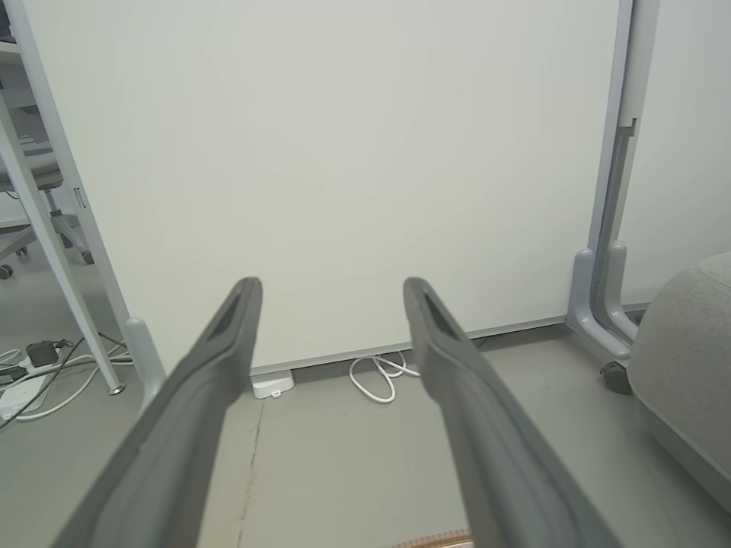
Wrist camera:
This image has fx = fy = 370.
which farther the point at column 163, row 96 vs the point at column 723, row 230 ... the point at column 723, row 230
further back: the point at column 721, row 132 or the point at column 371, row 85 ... the point at column 721, row 132
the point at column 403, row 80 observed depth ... 0.620 m
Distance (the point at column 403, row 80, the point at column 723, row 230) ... 0.823 m
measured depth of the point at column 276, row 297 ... 0.749 m
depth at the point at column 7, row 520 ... 0.598 m
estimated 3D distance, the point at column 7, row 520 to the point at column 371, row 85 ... 0.994 m
